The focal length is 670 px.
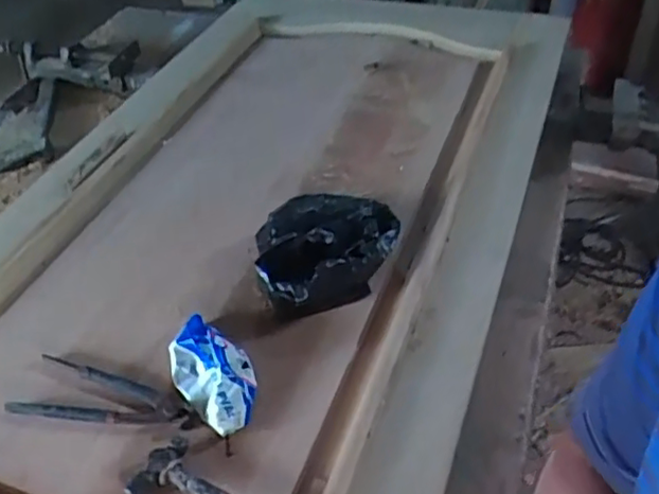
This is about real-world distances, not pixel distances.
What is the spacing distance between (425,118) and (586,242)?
1.353m

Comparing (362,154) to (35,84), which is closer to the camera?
(362,154)

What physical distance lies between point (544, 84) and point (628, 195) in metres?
1.384

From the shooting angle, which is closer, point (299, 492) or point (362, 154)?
point (299, 492)

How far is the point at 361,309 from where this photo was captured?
89.4 centimetres

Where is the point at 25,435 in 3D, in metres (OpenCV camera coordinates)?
(-0.349, 0.216, 0.770)

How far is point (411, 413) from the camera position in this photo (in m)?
0.763

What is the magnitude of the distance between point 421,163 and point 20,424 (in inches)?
27.81

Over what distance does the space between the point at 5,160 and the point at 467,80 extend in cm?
95.1

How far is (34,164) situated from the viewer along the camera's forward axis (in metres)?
1.350

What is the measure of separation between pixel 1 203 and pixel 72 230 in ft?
1.047

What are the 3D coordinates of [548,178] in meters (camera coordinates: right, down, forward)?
(0.386, -0.121, 1.184)

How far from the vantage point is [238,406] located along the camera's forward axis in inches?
29.82

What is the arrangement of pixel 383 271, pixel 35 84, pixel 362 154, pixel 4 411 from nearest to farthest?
pixel 4 411 < pixel 383 271 < pixel 362 154 < pixel 35 84

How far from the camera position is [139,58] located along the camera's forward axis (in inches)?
68.51

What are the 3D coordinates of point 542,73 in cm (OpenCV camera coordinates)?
(42.5, -34.5, 133.7)

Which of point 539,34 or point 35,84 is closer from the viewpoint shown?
point 539,34

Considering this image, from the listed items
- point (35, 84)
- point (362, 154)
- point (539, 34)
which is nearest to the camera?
point (362, 154)

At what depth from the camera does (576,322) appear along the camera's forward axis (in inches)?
80.59

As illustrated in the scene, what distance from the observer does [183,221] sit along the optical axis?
121.4 centimetres

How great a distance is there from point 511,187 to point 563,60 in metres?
0.466

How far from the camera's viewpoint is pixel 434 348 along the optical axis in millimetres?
844

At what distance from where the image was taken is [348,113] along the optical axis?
1.211 metres
